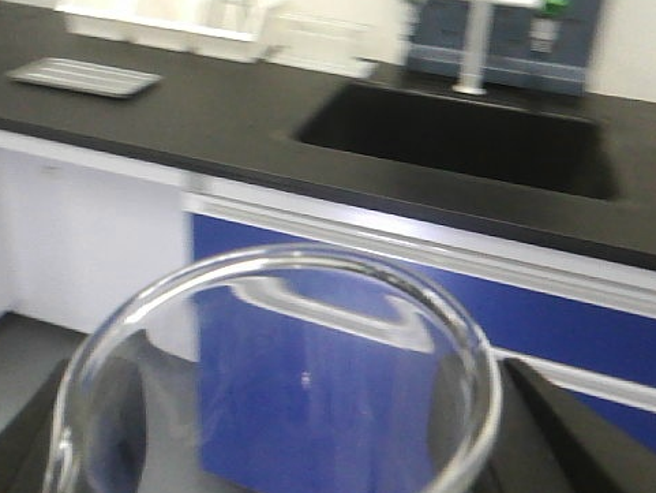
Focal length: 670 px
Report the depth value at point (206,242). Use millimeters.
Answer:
Approximately 1086 millimeters
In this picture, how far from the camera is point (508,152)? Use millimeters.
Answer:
Approximately 1389 millimeters
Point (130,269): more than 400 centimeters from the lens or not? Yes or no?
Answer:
No
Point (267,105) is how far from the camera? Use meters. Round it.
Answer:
Approximately 1.24 meters
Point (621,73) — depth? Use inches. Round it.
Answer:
Approximately 57 inches
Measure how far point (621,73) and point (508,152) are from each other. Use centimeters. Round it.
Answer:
Approximately 32 centimeters
